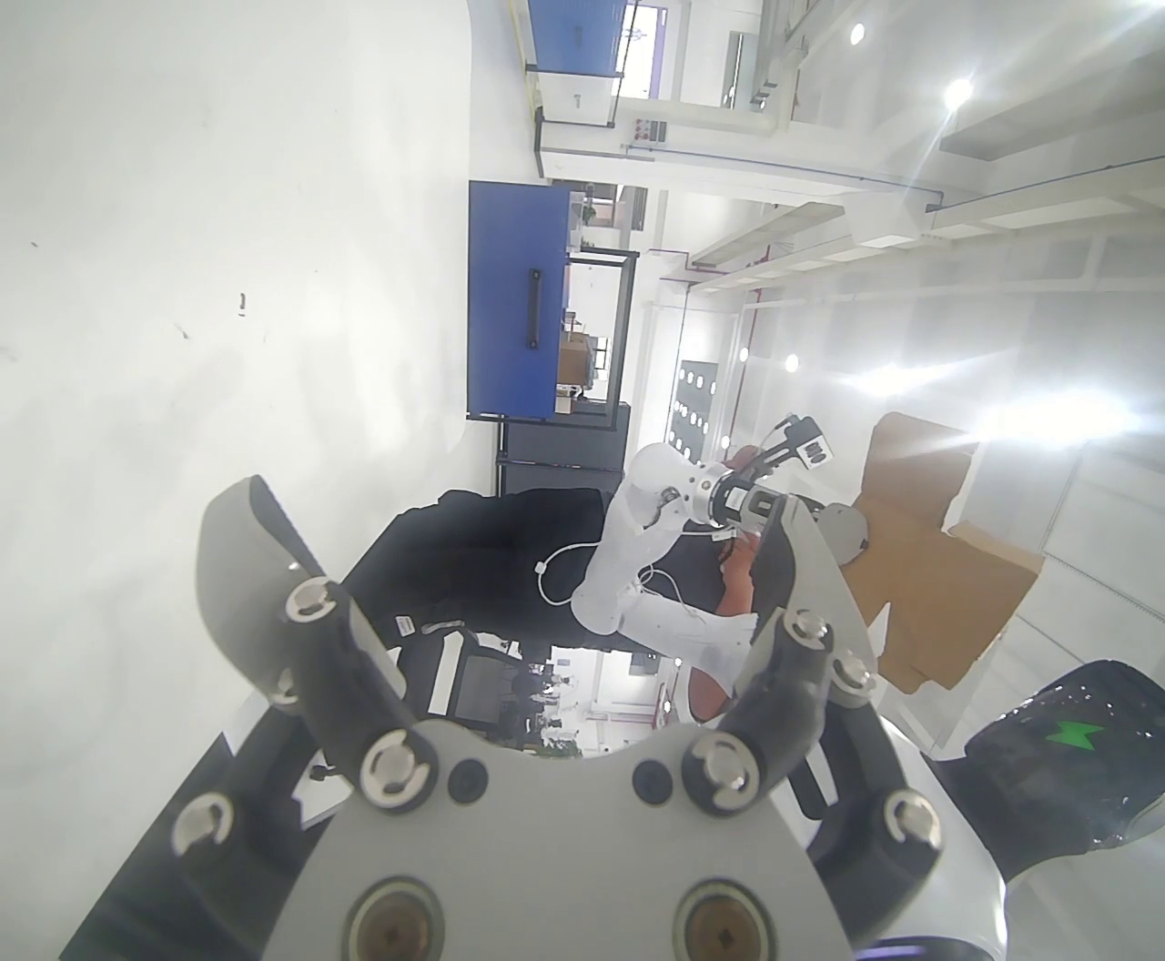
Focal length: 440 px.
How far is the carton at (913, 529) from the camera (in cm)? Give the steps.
Actual size ~ 19.1 cm
Opposite edges: (869, 450), (982, 653)
Size in pixels = sqrt((982 - 869)**2 + (653 - 450)**2) = 232 px
Distance = focal length * actual size / size in pixels = 440 * 19.1 / 232 = 36.2 cm
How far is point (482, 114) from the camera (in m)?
3.18
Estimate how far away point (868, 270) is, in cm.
552.2
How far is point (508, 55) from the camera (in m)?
3.68
